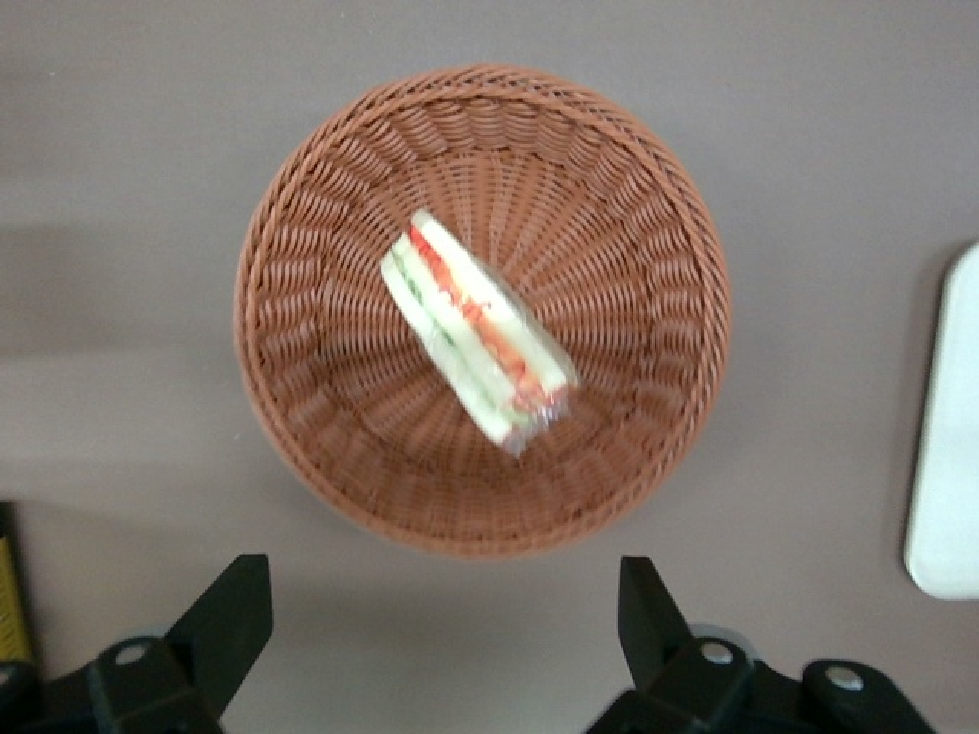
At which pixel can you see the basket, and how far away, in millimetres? (306,444), 375 millimetres
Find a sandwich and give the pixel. (476,334)
